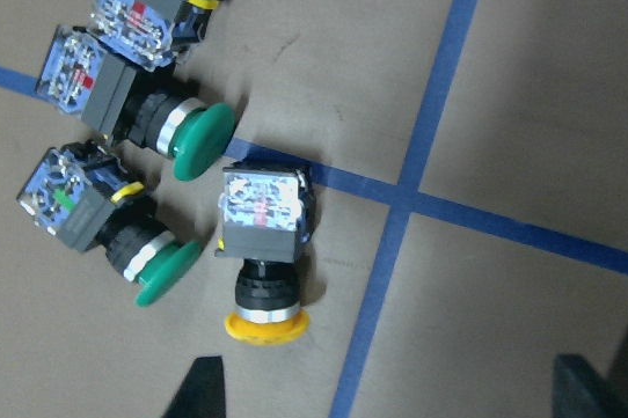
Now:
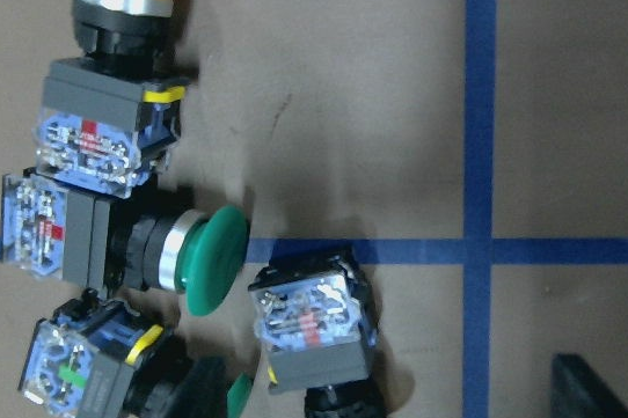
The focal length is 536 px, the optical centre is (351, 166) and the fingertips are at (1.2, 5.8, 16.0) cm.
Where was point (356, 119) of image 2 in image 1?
[342, 69]
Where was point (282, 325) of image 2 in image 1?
[240, 205]
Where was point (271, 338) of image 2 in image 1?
[229, 212]
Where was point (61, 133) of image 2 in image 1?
[115, 6]
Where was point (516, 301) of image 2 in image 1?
[421, 245]
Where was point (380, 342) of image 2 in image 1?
[309, 247]
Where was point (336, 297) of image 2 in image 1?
[288, 194]
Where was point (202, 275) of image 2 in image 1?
[191, 149]
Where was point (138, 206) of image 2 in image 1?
[155, 82]
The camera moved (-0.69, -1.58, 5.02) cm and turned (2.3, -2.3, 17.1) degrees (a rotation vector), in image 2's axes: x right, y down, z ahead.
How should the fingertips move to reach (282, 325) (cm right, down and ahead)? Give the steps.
Match in image 1: (240, 205)
Lens distortion: small
Without the rotation = (240, 205) rotated by (-2.3, 2.3, -17.1) degrees = (281, 254)
Parallax in y = 254 − 325 = -71 px
Pixels from centre = 254 − 166 = 88 px
Depth = (focal length × move down − pixels from centre × move ahead) ÷ parallax = (536 × (-1.58) − 88 × 5.02) ÷ (-71) = (-846.88 − 441.76) ÷ (-71) = -1288.64 ÷ (-71) = 18.1 cm
Right of the camera = (x − centre x) × depth ÷ focal length = (282 − 351) × 18.1 ÷ 536 = -2.3 cm
Down from the camera = (y − centre y) × depth ÷ focal length = (325 − 166) × 18.1 ÷ 536 = 5.4 cm
From the fingertips = (right, down, depth) − fingertips = (-2.3, 5.4, 18.1) − (1.2, 5.8, 16.0) = (-3.5, -0.4, 2.1) cm
Between the fingers? no
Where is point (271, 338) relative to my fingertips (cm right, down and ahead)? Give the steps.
Match in image 1: (229, 212)
Lens distortion: small
Without the rotation = (229, 212) rotated by (-2.3, 2.3, -17.1) degrees = (273, 264)
Parallax in y = 264 − 338 = -74 px
Pixels from centre = 264 − 166 = 98 px
Depth = (focal length × move down − pixels from centre × move ahead) ÷ parallax = (536 × (-1.58) − 98 × 5.02) ÷ (-74) = (-846.88 − 491.96) ÷ (-74) = -1338.84 ÷ (-74) = 18.1 cm
Right of the camera = (x − centre x) × depth ÷ focal length = (271 − 351) × 18.1 ÷ 536 = -2.7 cm
Down from the camera = (y − centre y) × depth ÷ focal length = (338 − 166) × 18.1 ÷ 536 = 5.8 cm
From the fingertips = (right, down, depth) − fingertips = (-2.7, 5.8, 18.1) − (1.2, 5.8, 16.0) = (-3.9, 0.0, 2.1) cm
Between the fingers? no
